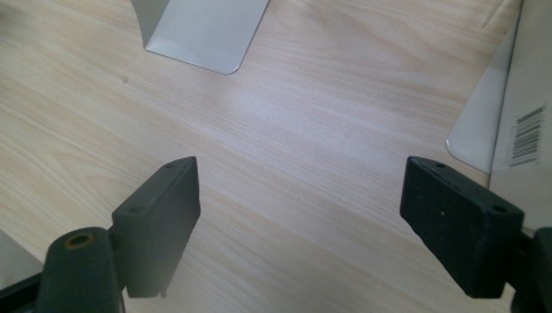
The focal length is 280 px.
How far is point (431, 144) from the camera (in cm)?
17.1
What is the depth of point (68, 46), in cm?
24.9
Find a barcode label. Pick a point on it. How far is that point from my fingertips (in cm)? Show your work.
Where the fingertips would meet: at (297, 172), depth ≈ 11.2 cm
Barcode label: at (529, 123), depth ≈ 13.3 cm
Forward = object depth - fingertip depth = 13.3 - 11.2 = 2.1 cm
Right of the fingertips ≈ 11.2 cm
Down from the fingertips ≈ -2.2 cm
Straight-line distance = √(forward² + right² + down²) = √(2.1² + 11.2² + (-2.2)²) = 11.6 cm
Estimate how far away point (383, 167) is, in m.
0.174
